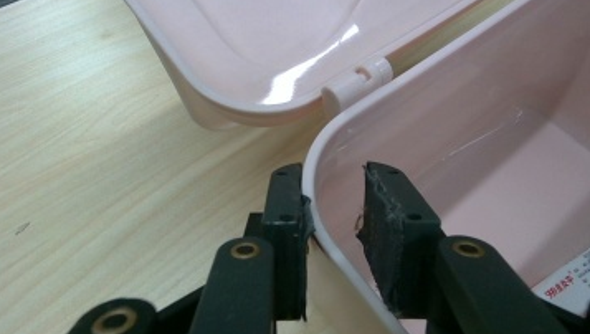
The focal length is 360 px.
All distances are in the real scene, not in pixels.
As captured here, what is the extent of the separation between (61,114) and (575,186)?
13.44 inches

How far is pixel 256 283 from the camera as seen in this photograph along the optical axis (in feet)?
0.201

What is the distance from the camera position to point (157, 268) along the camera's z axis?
202 millimetres

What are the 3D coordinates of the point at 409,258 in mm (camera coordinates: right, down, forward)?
(24, 19, 74)

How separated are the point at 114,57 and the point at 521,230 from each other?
0.303m

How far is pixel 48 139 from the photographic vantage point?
0.789 feet

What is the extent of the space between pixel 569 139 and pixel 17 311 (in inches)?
13.61

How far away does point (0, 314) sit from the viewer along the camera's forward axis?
191mm

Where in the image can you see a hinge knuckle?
(357, 83)

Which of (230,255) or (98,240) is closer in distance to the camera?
(230,255)

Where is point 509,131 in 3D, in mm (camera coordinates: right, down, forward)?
(144, -24, 234)

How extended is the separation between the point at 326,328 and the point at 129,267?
0.114 m

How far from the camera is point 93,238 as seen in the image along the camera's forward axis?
0.688 ft

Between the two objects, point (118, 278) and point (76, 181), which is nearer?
point (118, 278)

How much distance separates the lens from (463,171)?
0.221 metres

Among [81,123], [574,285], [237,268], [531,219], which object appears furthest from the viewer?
[81,123]

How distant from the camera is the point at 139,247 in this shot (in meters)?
0.207

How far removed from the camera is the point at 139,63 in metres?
0.271
